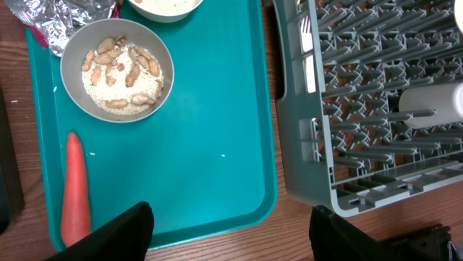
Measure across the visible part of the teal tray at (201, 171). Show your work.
Physical span ~ 30.4 cm
Edge pixels: (38, 136), (271, 113)
Apparent span = sqrt((271 - 38)**2 + (136 - 113)**2) = 234 px
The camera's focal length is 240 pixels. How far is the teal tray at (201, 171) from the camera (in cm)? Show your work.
Distance from the camera = focal length * physical span / apparent span = 240 * 30.4 / 234 = 31.2 cm
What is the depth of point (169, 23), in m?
0.332
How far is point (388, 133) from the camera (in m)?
0.437
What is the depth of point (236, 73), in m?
0.363
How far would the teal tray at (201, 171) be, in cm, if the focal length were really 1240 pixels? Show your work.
Distance from the camera = focal length * physical span / apparent span = 1240 * 30.4 / 234 = 161.1 cm
